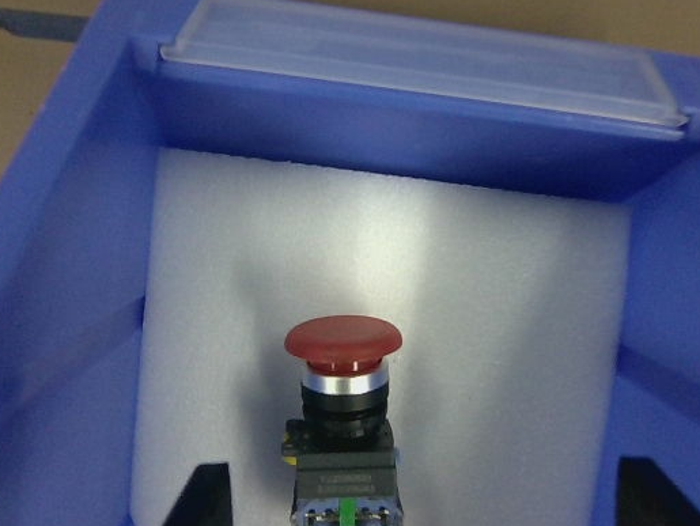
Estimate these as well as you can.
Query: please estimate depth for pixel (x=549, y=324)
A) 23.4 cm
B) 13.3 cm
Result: A
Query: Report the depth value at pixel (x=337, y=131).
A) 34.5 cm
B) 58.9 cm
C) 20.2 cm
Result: C
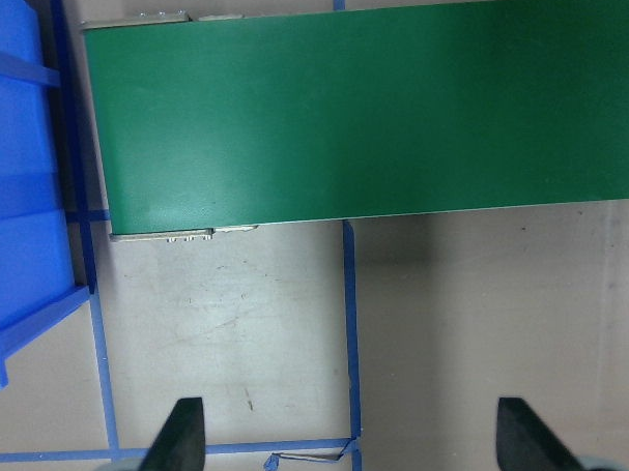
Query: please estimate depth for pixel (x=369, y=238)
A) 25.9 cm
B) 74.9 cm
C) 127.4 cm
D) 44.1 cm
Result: D
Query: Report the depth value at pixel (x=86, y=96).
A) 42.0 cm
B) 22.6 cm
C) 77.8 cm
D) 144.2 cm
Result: A
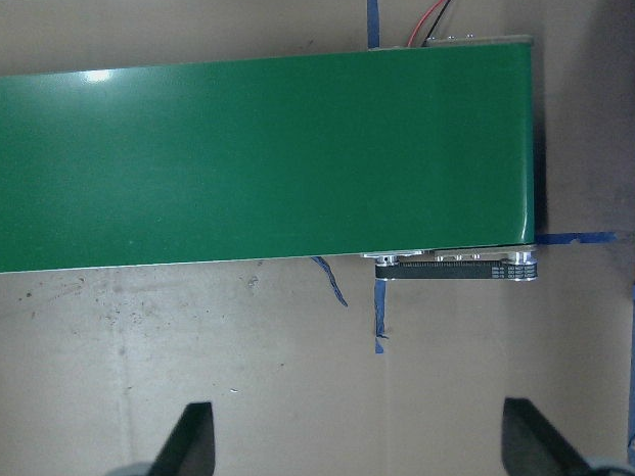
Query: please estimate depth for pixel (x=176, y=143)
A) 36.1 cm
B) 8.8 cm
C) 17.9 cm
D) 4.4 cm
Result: A
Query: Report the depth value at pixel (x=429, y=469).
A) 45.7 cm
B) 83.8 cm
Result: A
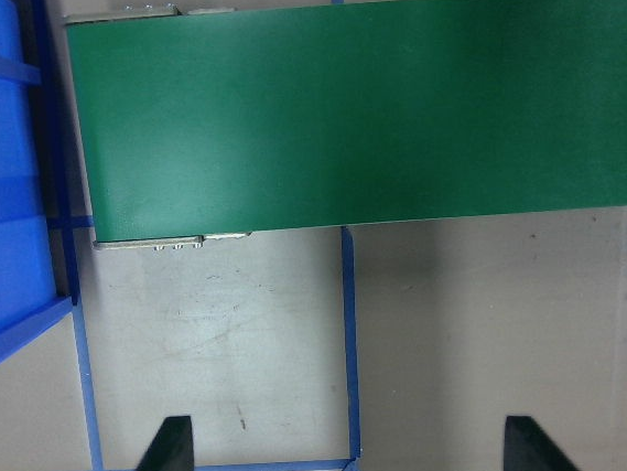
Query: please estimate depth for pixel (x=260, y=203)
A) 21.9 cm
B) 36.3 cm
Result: B
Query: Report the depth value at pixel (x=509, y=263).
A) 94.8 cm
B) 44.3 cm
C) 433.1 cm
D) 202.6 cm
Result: B
